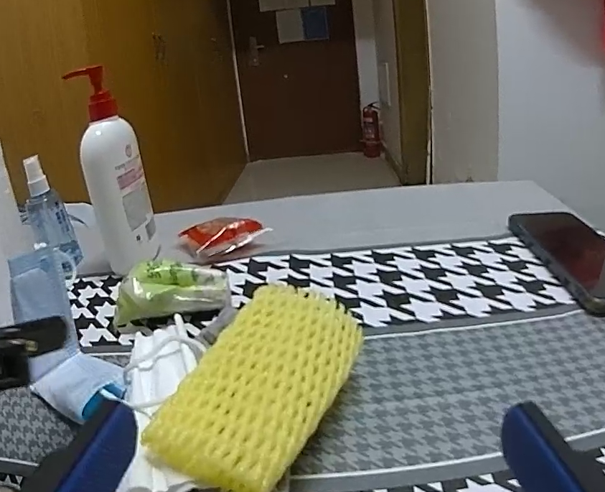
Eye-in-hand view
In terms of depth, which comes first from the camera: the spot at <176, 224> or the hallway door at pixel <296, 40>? the spot at <176, 224>
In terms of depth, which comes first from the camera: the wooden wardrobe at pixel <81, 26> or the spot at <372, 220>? the spot at <372, 220>
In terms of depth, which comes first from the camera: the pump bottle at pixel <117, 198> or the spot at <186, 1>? the pump bottle at pixel <117, 198>
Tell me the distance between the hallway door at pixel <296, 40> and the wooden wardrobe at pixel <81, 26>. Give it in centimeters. 263.9 cm
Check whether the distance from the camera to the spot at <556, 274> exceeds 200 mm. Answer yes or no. yes
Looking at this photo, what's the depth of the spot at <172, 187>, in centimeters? 206.9 cm
